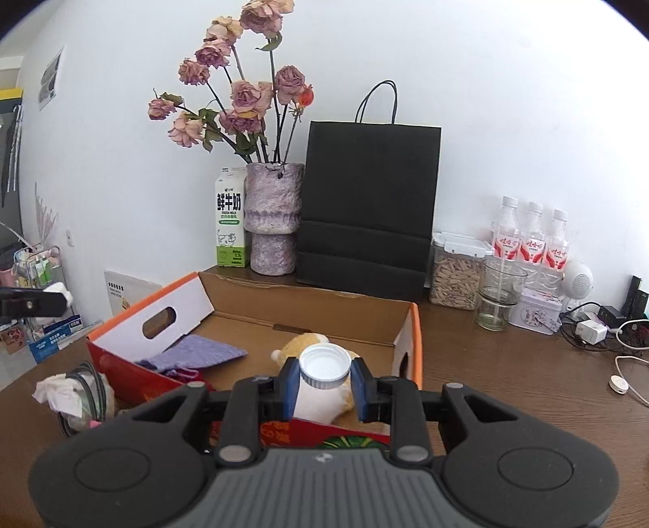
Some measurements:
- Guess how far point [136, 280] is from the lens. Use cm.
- 100.0cm
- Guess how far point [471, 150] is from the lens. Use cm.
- 51.7cm
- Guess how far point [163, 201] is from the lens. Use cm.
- 82.9cm
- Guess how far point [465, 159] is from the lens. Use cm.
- 52.7cm
